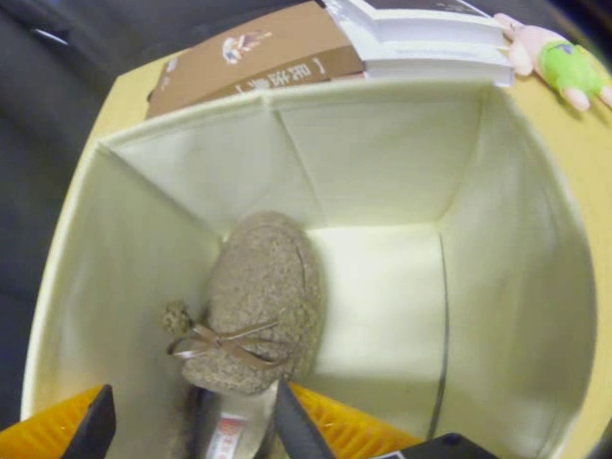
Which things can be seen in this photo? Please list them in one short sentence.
The photo shows a fuzzy brown shoe in a cream storage box, some books, a pink and green toy, a table and orange gripper fingers.
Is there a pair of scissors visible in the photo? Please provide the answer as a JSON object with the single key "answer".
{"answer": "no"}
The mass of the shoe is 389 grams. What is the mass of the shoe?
The mass of the shoe is 389 grams.
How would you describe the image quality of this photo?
Somewhat soft and hazy, but adequately lit.
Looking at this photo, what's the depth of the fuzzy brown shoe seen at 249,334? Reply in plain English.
Estimated at 16.4 cm.
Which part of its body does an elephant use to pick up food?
An elephant uses its trunk to pick up food.
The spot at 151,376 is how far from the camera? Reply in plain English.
The camera is 16.0 cm from the spot at 151,376.
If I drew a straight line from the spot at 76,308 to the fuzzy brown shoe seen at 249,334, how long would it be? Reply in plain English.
approx 9.1 cm
